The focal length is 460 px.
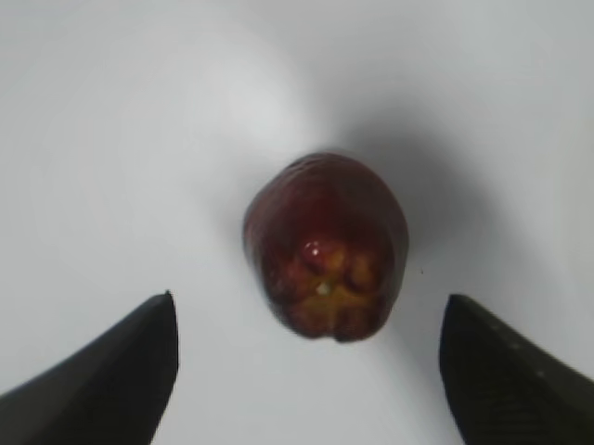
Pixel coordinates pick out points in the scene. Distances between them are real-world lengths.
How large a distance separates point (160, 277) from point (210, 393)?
0.223 feet

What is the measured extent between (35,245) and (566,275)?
263 mm

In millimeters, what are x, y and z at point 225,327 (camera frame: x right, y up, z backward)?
(-36, -62, -235)

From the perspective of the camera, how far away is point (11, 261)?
0.755 ft

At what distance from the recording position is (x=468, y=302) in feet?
0.368

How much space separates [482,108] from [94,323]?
21.8 cm

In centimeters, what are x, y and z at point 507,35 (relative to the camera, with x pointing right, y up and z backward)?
(9.4, 7.7, -20.7)

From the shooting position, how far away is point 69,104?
0.216 metres

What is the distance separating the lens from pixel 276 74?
211mm

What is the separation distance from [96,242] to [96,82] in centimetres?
7.7

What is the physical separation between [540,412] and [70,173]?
0.706ft

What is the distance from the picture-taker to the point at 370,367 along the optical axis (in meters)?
0.238

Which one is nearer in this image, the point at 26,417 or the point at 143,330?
the point at 26,417

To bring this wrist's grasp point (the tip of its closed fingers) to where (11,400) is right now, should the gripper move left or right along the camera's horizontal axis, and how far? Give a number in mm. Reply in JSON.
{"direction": "left", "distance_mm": 47}

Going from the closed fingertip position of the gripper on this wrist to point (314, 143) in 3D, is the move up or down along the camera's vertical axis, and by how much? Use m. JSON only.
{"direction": "up", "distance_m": 0.062}

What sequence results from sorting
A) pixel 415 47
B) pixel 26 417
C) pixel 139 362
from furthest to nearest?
pixel 415 47 > pixel 139 362 > pixel 26 417

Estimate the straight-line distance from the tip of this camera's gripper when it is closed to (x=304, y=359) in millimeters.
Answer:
126

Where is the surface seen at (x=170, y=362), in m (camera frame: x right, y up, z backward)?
(-0.031, -0.038, -0.114)

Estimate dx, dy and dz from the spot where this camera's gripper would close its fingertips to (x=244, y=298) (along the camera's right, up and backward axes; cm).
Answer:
(-2.9, -1.5, -11.1)

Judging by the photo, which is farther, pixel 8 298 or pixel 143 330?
pixel 8 298

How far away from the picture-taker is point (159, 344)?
0.348ft

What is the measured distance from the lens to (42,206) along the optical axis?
22.5cm

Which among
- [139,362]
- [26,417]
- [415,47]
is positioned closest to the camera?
[26,417]

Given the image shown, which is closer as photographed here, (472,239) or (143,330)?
(143,330)

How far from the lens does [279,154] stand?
0.217 meters

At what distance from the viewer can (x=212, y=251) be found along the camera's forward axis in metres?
0.227
